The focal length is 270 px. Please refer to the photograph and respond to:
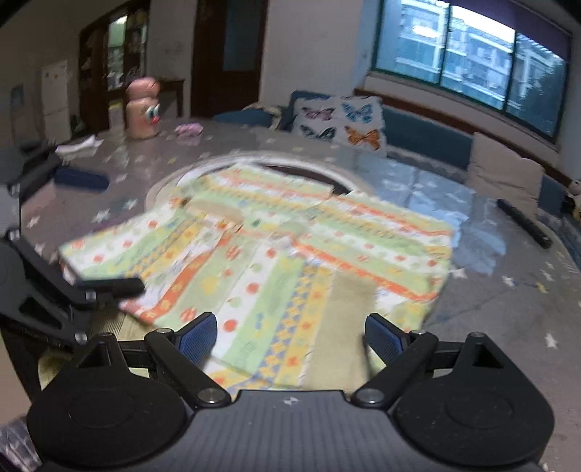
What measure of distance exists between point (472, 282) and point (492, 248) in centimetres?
11.8

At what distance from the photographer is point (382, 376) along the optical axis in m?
0.066

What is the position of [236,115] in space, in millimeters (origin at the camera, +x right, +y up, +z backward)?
(-350, 856, -1510)

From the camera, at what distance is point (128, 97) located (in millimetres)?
480

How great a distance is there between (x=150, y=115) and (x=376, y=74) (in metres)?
2.351

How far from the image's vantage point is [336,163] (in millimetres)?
481

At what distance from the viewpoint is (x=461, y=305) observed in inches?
8.22

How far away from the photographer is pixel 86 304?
11.8 centimetres

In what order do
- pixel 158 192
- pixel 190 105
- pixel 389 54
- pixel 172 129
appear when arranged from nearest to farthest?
pixel 158 192
pixel 172 129
pixel 389 54
pixel 190 105

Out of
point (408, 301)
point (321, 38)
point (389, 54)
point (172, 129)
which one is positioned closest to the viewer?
point (408, 301)

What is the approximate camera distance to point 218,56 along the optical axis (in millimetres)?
2289

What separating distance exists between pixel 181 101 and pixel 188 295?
10.266 feet

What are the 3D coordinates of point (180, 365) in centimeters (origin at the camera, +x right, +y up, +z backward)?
(-3.4, -3.5, -7.1)

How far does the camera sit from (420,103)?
6.507ft

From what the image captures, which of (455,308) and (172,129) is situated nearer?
(455,308)

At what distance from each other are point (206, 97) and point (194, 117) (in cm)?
26.4

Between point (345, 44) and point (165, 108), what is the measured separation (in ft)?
7.188

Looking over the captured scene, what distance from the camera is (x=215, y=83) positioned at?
244.8cm

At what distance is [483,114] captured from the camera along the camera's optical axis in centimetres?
173.6

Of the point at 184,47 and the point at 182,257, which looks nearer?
the point at 182,257

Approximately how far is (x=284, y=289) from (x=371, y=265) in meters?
0.094

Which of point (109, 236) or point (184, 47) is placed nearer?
point (109, 236)

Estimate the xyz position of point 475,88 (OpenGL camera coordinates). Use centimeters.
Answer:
(176.2, 156.8, -175.8)
